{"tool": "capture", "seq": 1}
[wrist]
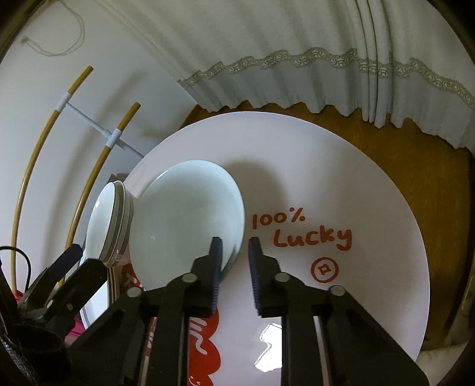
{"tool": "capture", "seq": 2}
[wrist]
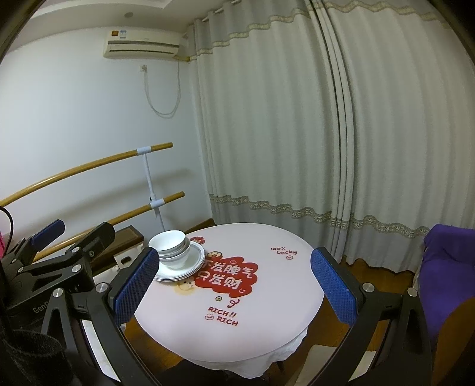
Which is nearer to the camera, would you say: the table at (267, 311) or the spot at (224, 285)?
The table at (267, 311) sits closer.

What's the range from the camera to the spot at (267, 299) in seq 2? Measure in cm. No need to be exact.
The camera is 40 cm from the spot at (267, 299) in seq 2.

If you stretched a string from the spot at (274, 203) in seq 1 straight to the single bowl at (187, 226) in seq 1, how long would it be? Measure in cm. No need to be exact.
They're about 8 cm apart.

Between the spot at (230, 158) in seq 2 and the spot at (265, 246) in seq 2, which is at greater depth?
The spot at (230, 158) in seq 2 sits farther back.

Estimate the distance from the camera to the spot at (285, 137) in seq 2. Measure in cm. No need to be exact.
Close to 132 cm.

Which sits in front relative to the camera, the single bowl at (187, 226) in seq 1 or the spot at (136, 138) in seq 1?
The single bowl at (187, 226) in seq 1 sits closer.

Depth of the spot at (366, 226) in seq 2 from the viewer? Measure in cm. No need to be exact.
Estimated at 110 cm.

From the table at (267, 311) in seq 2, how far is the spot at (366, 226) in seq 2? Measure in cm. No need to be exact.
117 cm

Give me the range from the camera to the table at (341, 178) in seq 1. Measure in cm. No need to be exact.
Maybe 14 cm.

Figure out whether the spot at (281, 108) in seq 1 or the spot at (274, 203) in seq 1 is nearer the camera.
That's the spot at (274, 203) in seq 1.

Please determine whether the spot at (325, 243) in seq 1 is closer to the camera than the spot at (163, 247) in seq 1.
Yep

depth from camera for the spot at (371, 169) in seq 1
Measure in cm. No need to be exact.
Somewhere near 13 cm.

